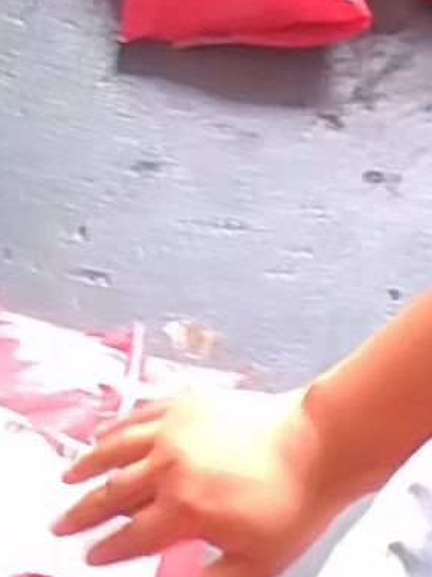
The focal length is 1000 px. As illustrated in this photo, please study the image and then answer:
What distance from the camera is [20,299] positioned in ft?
2.061

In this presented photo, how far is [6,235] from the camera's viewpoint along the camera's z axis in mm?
648

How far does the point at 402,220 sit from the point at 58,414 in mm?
290

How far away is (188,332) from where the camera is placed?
63.2 centimetres

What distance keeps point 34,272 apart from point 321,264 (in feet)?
0.623

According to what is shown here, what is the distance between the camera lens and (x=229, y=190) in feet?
2.270

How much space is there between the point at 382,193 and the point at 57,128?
0.763 ft

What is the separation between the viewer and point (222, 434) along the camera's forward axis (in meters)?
0.470

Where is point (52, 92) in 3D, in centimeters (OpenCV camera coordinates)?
(-11.8, -14.2, 71.5)

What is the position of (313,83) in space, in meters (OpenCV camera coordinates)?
(0.071, -0.152, 0.749)

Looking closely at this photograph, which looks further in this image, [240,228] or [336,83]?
[336,83]

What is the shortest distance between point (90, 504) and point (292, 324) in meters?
0.213

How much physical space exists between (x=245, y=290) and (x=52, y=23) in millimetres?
261

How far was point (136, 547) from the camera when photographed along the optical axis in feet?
1.497

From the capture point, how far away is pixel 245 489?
0.445 meters

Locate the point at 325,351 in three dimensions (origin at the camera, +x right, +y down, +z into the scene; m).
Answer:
(0.068, 0.040, 0.642)

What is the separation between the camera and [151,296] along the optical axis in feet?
2.104

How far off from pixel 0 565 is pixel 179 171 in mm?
307

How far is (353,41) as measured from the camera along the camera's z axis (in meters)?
0.771
